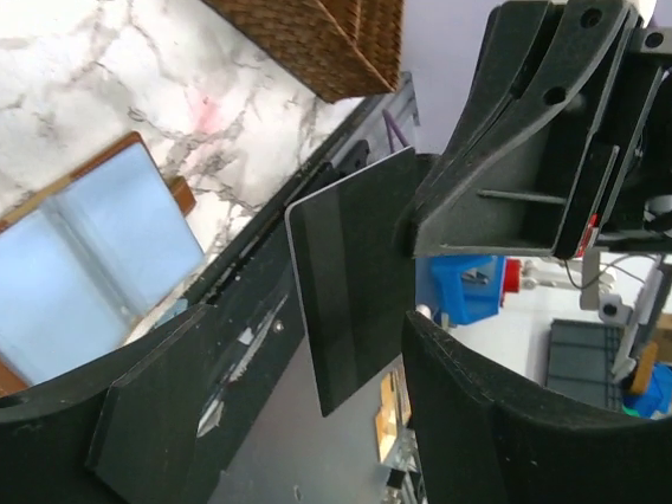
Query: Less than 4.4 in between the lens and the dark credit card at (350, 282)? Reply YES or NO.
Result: NO
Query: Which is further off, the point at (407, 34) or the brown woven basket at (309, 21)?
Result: the point at (407, 34)
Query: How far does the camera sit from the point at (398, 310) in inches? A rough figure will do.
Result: approximately 7 in
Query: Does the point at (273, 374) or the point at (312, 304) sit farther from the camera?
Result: the point at (273, 374)
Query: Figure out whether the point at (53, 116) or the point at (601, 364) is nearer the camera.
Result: the point at (53, 116)
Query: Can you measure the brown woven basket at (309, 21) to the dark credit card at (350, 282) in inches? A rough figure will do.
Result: approximately 12 in
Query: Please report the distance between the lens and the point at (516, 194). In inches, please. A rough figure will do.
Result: approximately 7 in
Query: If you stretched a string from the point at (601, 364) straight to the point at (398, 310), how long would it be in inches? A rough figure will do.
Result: approximately 111 in
